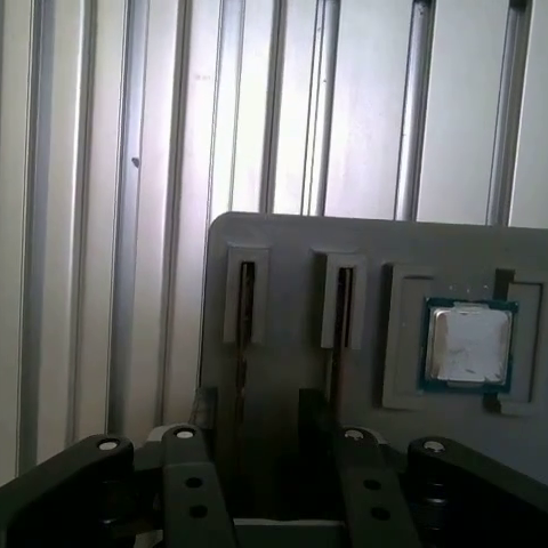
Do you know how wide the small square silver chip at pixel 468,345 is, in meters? roughly 0.032 meters
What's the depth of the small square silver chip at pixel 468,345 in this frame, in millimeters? 175 millimeters, roughly.
